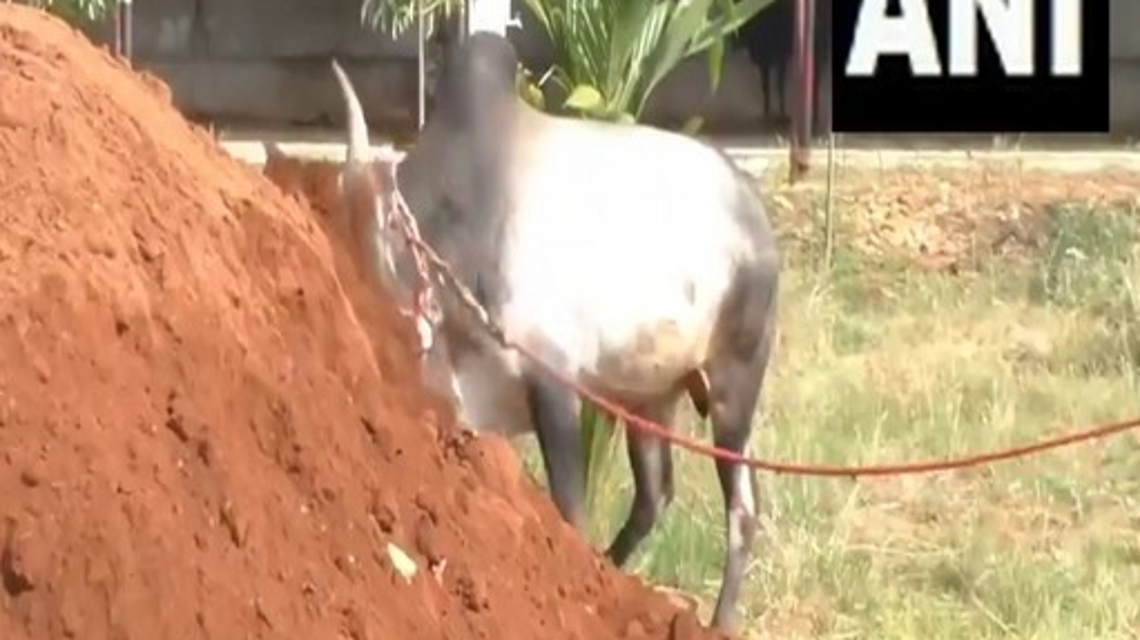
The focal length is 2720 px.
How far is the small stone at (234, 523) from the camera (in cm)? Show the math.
Opposite edges: (224, 501), (245, 543)
Actual size ≈ 8.6 cm
Size in pixels = √((245 − 224)² + (543 − 501)²) = 47 px
Distance from the camera = focal length × actual size ÷ size in pixels = 2720 × 8.6 ÷ 47 = 497.7 cm
